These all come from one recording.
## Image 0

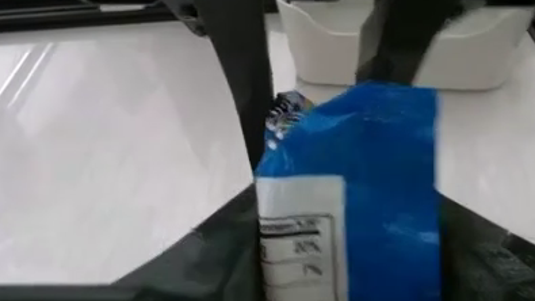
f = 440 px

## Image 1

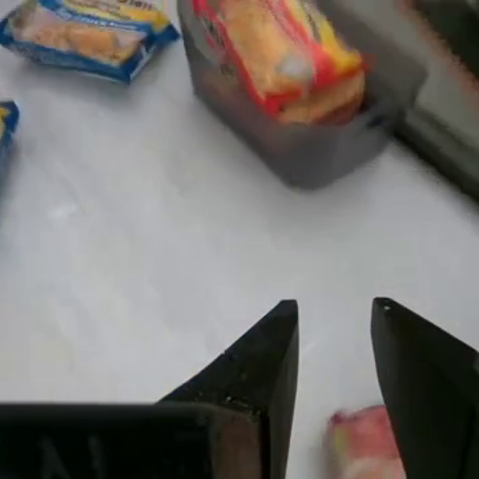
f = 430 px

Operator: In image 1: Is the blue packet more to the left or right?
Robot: Left
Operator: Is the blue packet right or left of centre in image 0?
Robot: Right
